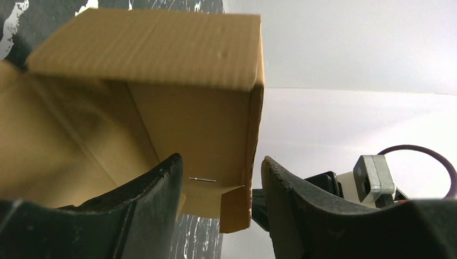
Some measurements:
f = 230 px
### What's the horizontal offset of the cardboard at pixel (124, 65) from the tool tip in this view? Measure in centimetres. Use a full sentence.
The side offset from the fingertips to the cardboard at pixel (124, 65) works out to 4.1 centimetres to the left.

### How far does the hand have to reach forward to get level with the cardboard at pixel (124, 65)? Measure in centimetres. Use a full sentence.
Moving straight along its axis, the tool tip reaches the level of the cardboard at pixel (124, 65) after 0.5 centimetres.

